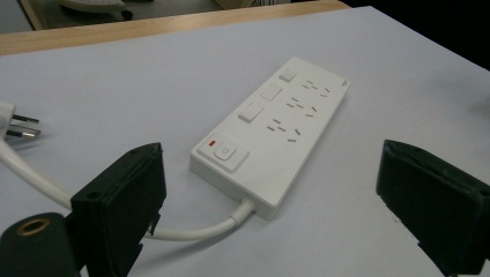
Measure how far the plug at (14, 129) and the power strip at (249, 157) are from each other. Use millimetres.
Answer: 197
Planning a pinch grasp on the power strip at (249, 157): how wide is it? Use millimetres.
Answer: 83
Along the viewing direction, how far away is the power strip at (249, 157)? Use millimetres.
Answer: 216
